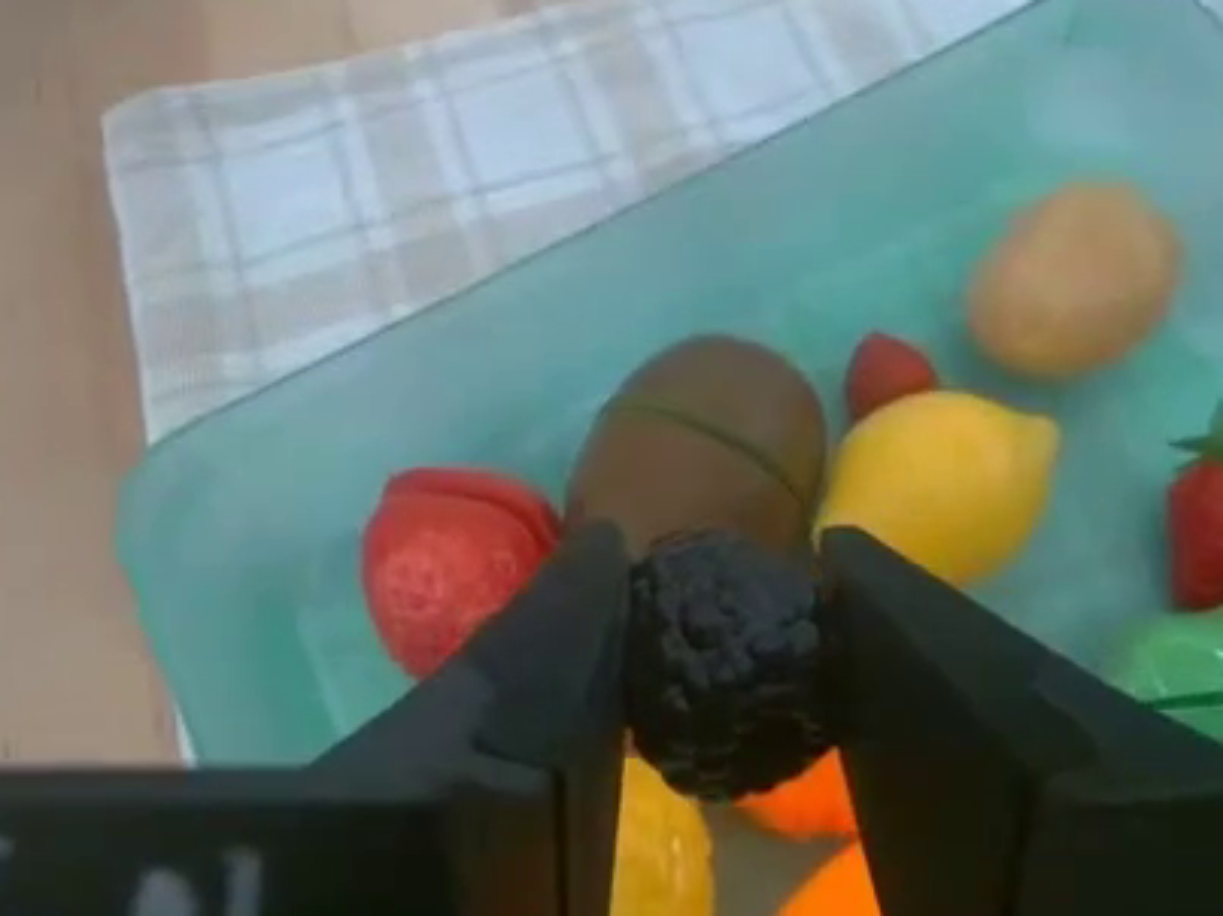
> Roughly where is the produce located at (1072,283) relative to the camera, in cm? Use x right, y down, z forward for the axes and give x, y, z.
(10.2, -3.2, 22.6)
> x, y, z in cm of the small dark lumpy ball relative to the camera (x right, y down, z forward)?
(0.9, 2.1, 9.4)
